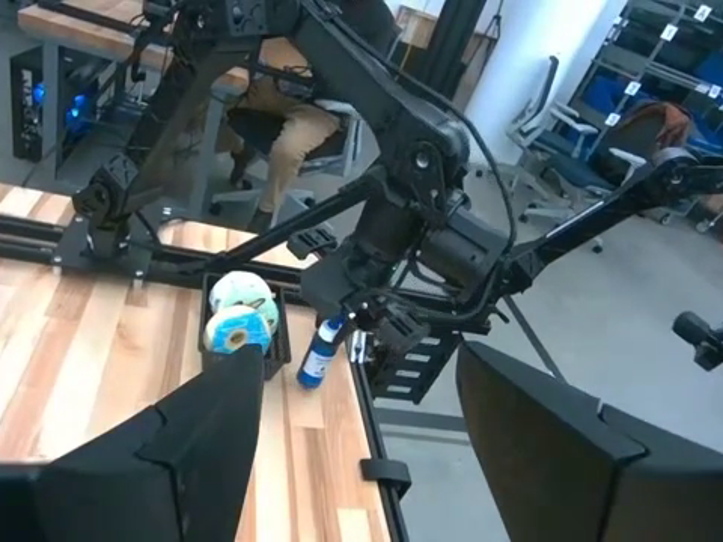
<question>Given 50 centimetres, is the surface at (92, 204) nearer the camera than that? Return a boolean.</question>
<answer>false</answer>
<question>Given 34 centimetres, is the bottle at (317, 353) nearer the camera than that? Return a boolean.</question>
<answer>false</answer>
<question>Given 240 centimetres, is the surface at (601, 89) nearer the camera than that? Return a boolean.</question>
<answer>false</answer>
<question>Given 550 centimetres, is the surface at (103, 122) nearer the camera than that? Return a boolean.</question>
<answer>true</answer>
